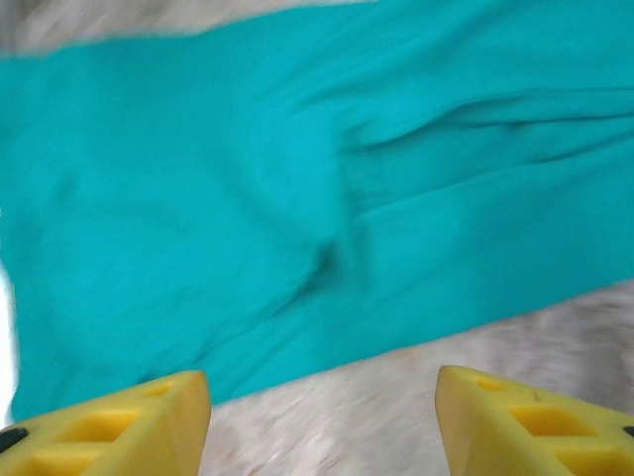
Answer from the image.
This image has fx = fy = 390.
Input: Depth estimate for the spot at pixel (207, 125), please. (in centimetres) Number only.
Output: 21.8
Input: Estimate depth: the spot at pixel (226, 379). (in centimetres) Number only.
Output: 20.9
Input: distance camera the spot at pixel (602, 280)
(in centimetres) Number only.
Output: 22.9
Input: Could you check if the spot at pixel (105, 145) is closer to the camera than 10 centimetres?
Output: no
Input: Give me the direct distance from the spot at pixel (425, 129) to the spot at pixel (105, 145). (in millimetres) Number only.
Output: 178
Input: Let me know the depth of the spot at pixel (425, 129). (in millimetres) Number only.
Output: 222
